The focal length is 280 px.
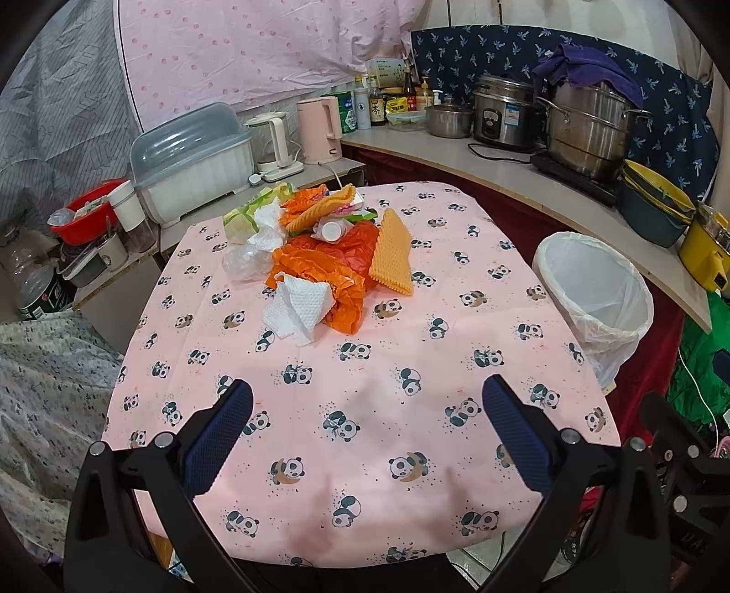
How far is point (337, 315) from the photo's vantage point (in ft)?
1.144

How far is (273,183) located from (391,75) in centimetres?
86.8

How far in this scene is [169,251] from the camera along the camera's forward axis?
62.5cm

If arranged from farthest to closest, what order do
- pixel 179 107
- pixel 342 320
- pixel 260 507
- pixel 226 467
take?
1. pixel 179 107
2. pixel 342 320
3. pixel 226 467
4. pixel 260 507

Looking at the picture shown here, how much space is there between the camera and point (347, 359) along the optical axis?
12.35 inches

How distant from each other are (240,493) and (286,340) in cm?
19.7

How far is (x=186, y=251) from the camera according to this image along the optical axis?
0.538 meters

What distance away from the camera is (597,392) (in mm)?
235

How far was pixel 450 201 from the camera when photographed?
556 millimetres

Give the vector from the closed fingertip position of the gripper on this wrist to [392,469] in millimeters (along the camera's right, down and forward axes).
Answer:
(25, 126, 93)

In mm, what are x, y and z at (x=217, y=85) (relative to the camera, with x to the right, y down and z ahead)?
(-521, -745, 677)

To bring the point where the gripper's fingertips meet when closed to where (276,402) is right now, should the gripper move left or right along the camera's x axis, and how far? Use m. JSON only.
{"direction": "left", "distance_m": 0.098}

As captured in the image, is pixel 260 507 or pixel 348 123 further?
pixel 348 123

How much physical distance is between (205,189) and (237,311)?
22.20 inches

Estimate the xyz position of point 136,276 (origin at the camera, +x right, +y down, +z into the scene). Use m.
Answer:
(-0.653, -0.057, 0.603)

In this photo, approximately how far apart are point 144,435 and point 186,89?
1.015m

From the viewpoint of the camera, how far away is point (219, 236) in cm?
56.1

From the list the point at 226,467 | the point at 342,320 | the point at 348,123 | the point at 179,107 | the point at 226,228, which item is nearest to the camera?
the point at 226,467

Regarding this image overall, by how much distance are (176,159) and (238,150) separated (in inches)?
7.91

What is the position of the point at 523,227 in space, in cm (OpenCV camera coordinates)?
(41.4, -17.8, 63.6)

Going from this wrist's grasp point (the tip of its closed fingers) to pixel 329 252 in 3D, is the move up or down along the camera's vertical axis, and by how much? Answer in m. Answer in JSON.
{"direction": "up", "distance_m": 0.092}

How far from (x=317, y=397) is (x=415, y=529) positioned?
0.566 ft

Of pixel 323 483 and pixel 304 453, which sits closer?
pixel 323 483

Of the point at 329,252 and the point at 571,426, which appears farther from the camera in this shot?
the point at 329,252

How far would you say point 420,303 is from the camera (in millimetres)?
366

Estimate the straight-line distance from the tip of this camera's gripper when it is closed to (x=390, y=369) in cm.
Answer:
17.8

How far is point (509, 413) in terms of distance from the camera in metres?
0.084
